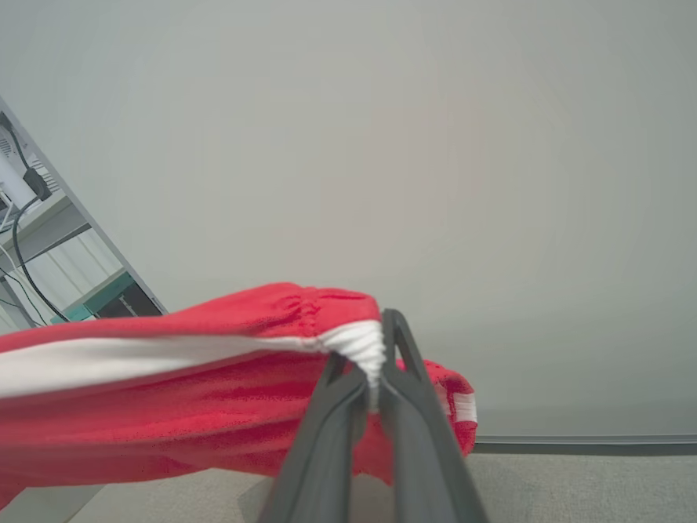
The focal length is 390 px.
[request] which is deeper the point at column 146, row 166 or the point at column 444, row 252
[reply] point at column 146, row 166
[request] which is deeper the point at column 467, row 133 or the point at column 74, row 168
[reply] point at column 74, row 168
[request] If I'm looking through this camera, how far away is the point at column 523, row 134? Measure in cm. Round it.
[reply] 39
